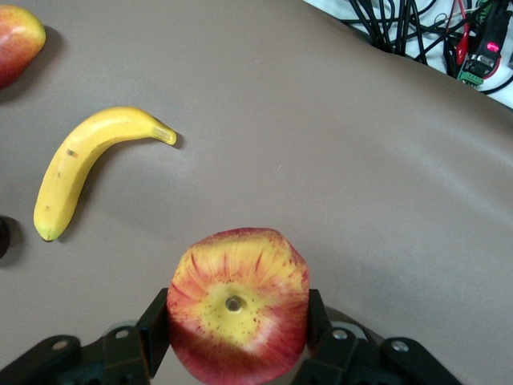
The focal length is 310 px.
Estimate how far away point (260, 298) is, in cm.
12.8
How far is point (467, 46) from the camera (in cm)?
36.6
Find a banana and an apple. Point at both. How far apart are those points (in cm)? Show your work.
Banana: at (111, 126), depth ≈ 33.7 cm
Apple: at (237, 293), depth ≈ 12.9 cm
Gap in the image plane ≈ 19.2 cm
Depth gap = 33.7 - 12.9 = 20.8 cm
Total distance = √(gap in the image plane² + depth gap²) = √(19.2² + 20.8²) = 28.3 cm
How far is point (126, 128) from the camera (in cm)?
34.0
